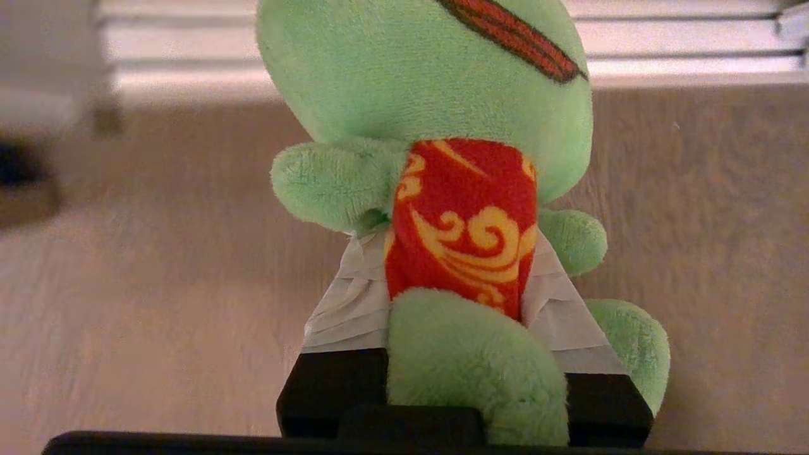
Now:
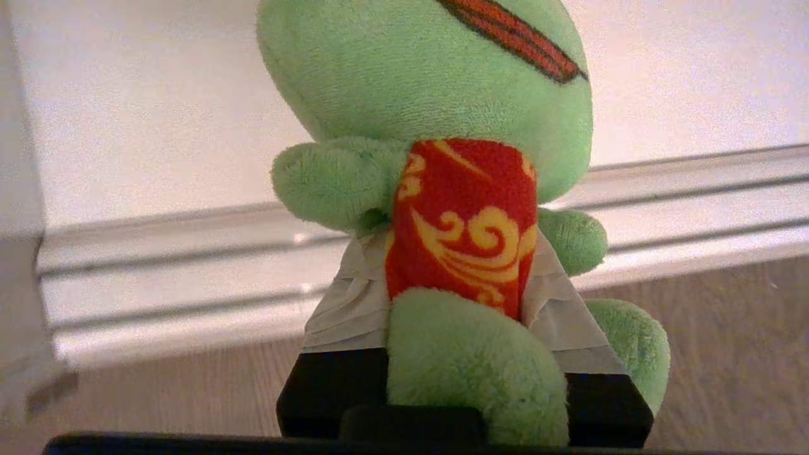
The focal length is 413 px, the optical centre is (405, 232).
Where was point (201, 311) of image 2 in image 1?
[218, 64]
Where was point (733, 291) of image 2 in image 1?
[641, 127]
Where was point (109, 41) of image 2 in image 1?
out of view
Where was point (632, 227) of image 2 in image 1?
hidden
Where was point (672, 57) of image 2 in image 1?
out of view
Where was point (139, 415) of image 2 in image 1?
[167, 163]
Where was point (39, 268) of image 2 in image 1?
[98, 14]
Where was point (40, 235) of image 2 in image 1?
out of view
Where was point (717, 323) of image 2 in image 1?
[624, 151]
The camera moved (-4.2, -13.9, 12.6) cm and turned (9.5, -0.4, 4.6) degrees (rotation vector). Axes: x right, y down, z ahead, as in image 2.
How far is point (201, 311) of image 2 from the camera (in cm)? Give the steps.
Same point in image 1: (218, 64)
Lens distortion: small
With the camera's turn undone = (218, 64) rotated by (-9.5, 0.4, -4.6) degrees = (221, 154)
Parallax in y = 154 − 311 = -157 px
Pixels from centre = 154 − 232 = -78 px
Depth = (focal length × move down − pixels from centre × move ahead) ÷ parallax = (413 × (-13.9) − (-78) × 12.6) ÷ (-157) = (-5740.7 − (-982.8)) ÷ (-157) = -4757.9 ÷ (-157) = 30.3 cm
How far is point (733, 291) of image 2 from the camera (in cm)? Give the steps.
Same point in image 1: (641, 127)
Lens distortion: small
With the camera's turn undone = (641, 127) rotated by (-9.5, 0.4, -4.6) degrees = (631, 179)
Parallax in y = 179 − 291 = -112 px
Pixels from centre = 179 − 232 = -53 px
Depth = (focal length × move down − pixels from centre × move ahead) ÷ parallax = (413 × (-13.9) − (-53) × 12.6) ÷ (-112) = (-5740.7 − (-667.8)) ÷ (-112) = -5072.9 ÷ (-112) = 45.3 cm
